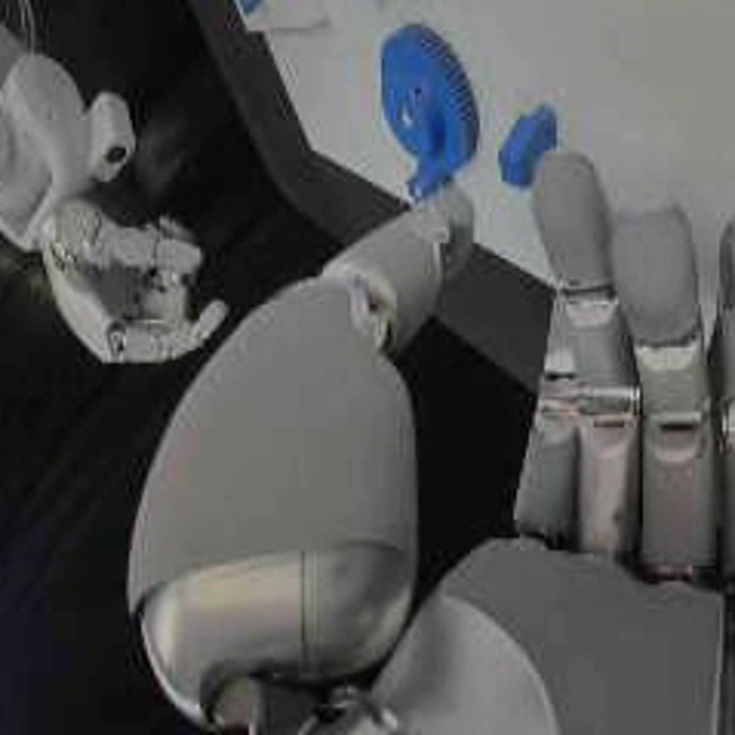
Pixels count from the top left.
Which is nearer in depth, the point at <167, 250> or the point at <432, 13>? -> point at <432, 13>
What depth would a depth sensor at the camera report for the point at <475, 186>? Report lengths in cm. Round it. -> 21
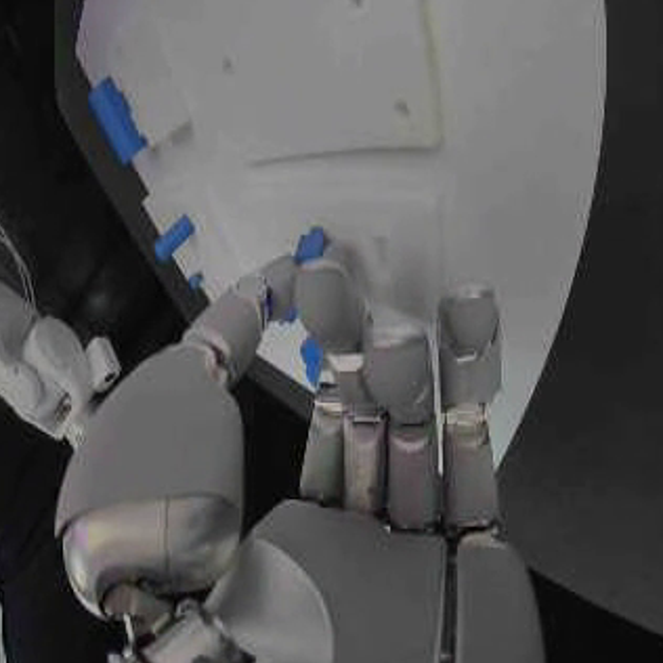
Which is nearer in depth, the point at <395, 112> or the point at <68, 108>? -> point at <395, 112>
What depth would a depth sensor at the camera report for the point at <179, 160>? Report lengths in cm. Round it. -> 19
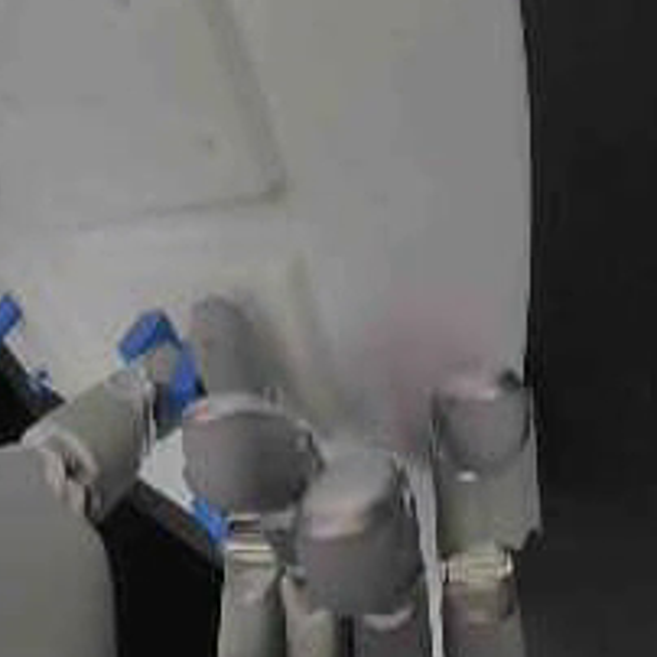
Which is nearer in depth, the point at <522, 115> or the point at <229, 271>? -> point at <522, 115>
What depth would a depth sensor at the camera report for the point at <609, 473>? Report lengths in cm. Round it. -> 11
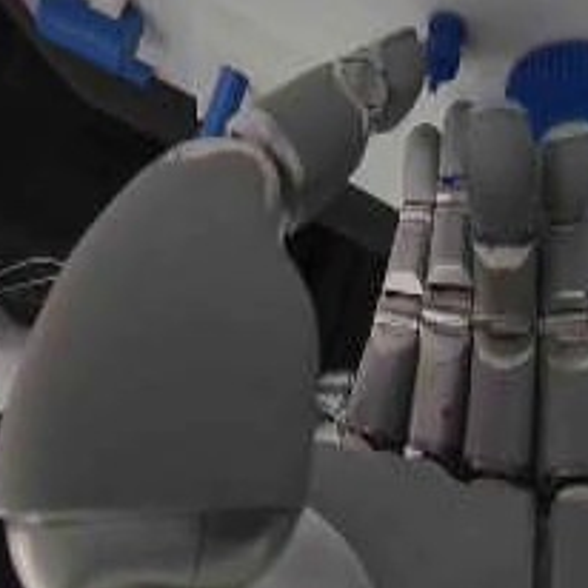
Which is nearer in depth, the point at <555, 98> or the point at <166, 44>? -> point at <555, 98>
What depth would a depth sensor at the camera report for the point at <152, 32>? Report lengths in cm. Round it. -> 21
